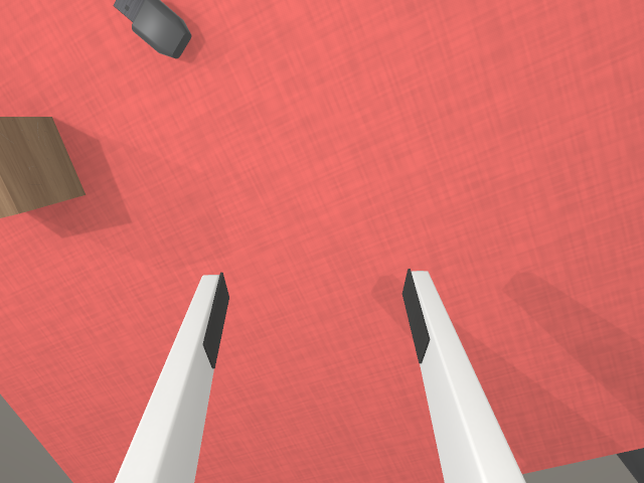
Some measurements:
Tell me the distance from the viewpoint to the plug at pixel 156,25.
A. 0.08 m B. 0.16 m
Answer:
B
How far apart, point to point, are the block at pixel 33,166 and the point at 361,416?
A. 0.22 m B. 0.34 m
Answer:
A
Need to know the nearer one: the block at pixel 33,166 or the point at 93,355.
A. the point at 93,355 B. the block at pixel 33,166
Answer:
B
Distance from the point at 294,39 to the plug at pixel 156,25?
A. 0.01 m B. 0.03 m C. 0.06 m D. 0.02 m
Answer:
C
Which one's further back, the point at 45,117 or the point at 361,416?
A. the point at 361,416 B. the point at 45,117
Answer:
A
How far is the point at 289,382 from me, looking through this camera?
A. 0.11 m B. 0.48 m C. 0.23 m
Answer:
C
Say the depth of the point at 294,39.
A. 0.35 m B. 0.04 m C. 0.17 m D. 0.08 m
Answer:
C
